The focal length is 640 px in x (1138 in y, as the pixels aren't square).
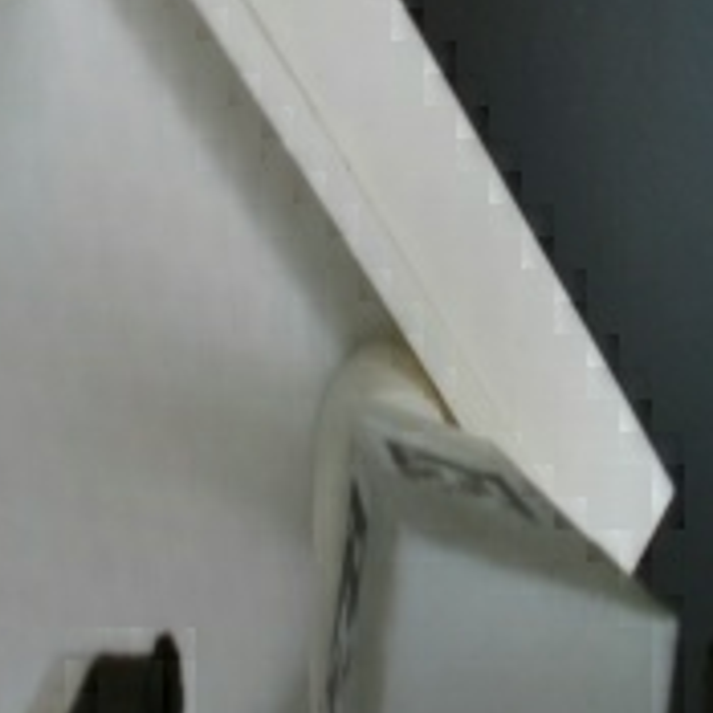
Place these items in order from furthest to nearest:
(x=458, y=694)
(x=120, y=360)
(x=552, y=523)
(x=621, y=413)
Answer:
1. (x=120, y=360)
2. (x=621, y=413)
3. (x=552, y=523)
4. (x=458, y=694)

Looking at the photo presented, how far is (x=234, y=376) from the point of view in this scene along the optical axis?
161 mm

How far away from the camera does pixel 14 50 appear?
0.493 ft

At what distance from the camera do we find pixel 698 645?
17.9 centimetres

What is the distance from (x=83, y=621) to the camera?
16.9 centimetres

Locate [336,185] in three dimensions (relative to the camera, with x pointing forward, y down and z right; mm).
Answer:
(130, -19, -4)

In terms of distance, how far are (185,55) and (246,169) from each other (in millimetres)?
19

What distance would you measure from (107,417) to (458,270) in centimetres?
8.9

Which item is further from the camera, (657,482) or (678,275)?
(678,275)

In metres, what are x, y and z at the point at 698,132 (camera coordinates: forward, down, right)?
(0.160, -0.032, 0.087)

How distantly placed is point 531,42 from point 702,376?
0.070 m

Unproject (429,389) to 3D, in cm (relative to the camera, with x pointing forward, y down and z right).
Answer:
(14.3, 0.4, 1.6)

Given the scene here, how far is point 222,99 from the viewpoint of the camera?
0.501 feet

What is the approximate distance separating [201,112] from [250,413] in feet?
0.139

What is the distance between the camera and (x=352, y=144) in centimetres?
12.9

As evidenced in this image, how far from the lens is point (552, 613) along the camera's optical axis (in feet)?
0.207

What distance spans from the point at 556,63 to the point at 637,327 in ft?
0.149

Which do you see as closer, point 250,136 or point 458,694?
point 458,694

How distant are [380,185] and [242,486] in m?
0.062

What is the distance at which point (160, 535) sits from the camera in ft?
0.546

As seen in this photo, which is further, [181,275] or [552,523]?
[181,275]

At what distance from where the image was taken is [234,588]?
0.554 feet

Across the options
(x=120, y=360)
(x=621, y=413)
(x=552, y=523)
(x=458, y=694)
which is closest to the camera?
(x=458, y=694)
